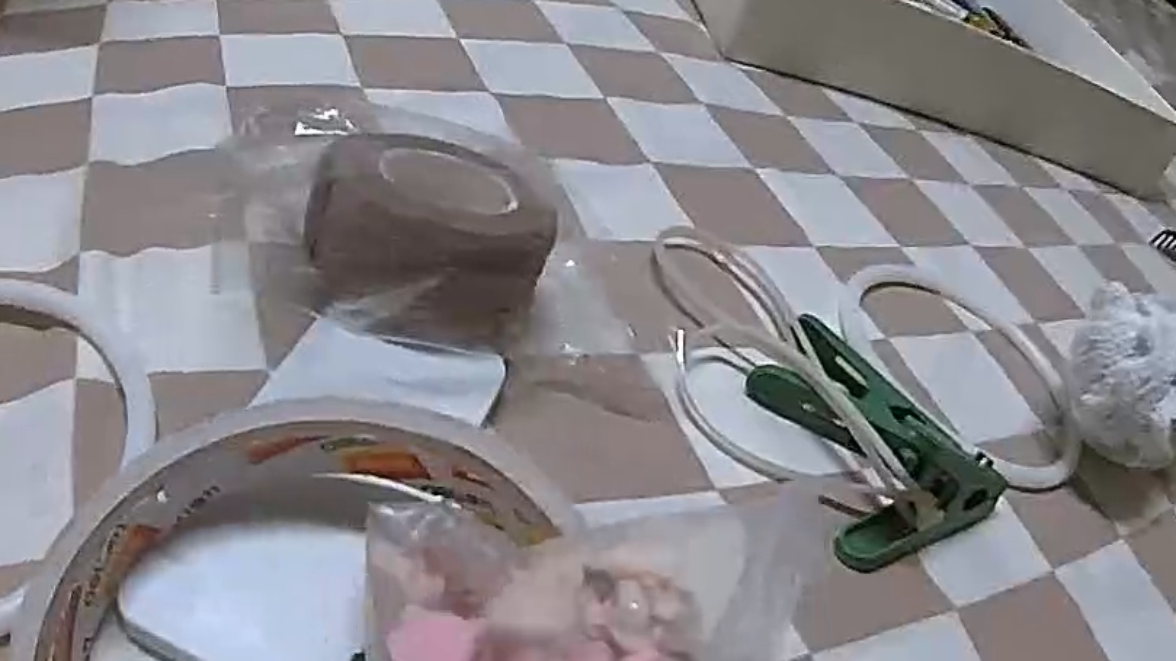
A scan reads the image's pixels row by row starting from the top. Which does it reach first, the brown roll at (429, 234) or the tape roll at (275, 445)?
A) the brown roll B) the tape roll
A
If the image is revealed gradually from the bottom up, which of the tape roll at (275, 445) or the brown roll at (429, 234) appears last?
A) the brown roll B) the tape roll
A
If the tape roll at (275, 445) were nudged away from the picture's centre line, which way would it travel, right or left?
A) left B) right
A
